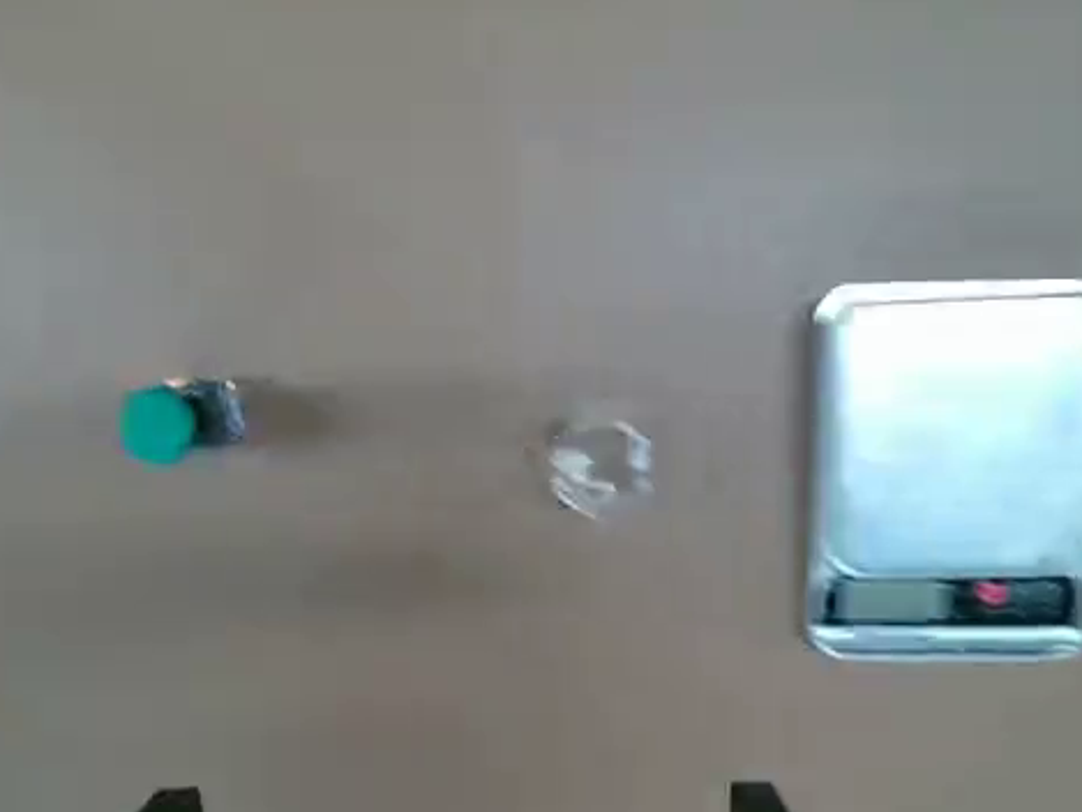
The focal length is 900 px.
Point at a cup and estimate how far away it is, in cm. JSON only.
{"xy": [596, 467], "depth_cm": 50.2}
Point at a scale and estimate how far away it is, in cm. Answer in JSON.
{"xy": [965, 467], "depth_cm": 45.9}
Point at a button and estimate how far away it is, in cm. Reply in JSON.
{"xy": [169, 425], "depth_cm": 43.6}
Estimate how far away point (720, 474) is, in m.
0.50
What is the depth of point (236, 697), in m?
0.55
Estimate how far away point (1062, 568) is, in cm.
46.7
